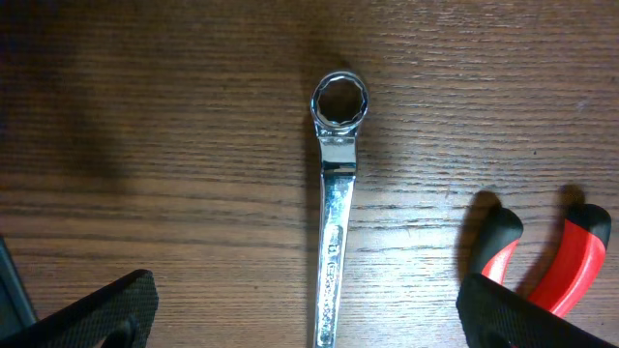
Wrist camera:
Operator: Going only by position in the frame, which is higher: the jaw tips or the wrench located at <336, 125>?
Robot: the wrench located at <336, 125>
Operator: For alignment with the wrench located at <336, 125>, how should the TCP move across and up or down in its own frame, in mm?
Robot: right 9 mm, then up 43 mm
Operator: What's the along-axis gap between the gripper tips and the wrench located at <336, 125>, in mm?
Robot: about 27 mm
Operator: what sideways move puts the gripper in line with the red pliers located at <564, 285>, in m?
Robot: right 0.109 m
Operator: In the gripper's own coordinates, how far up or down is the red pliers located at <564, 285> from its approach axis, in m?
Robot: down 0.027 m
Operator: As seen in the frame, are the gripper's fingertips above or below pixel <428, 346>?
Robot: above
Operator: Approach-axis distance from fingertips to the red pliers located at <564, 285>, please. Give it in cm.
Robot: about 2.9 cm
